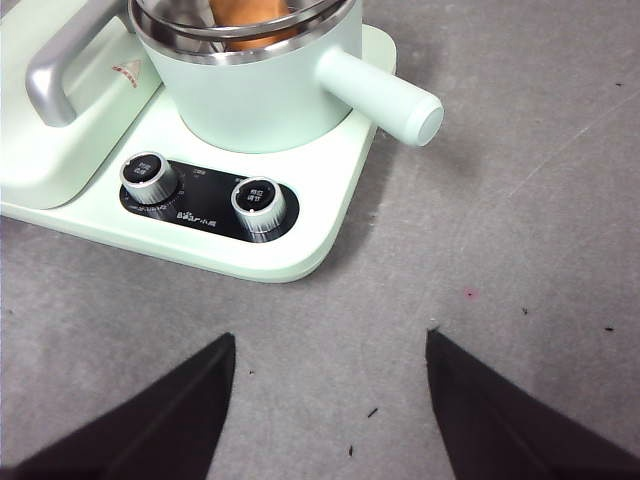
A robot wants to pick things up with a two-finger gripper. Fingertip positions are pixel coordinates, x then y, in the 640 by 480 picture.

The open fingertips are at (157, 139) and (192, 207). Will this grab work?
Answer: No

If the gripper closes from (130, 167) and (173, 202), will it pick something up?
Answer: Yes

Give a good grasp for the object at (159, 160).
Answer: [[130, 153], [170, 219]]

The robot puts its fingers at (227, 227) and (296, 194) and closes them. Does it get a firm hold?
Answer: Yes

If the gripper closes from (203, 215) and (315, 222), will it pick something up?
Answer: Yes

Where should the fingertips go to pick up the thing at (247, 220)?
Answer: [[223, 222], [299, 196]]

